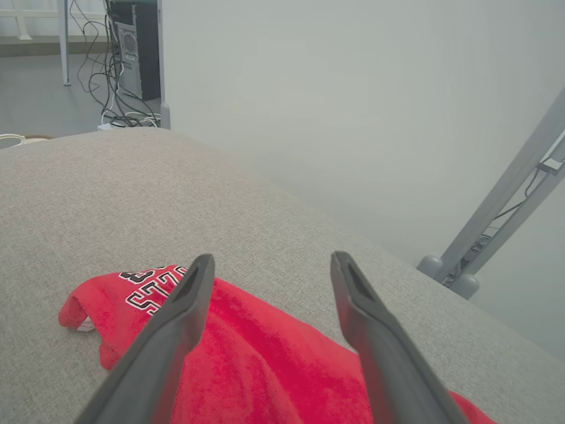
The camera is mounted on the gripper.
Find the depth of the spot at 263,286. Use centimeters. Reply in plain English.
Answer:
In camera coordinates, the spot at 263,286 has a depth of 28.0 cm.
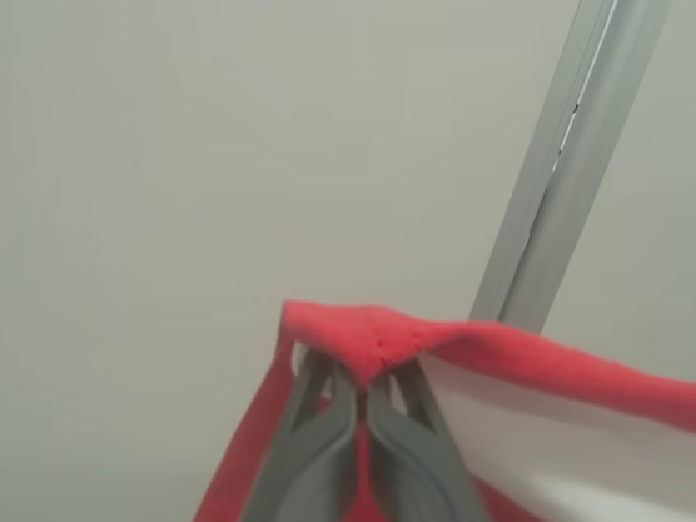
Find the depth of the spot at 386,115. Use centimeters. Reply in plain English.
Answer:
In camera coordinates, the spot at 386,115 has a depth of 46.8 cm.
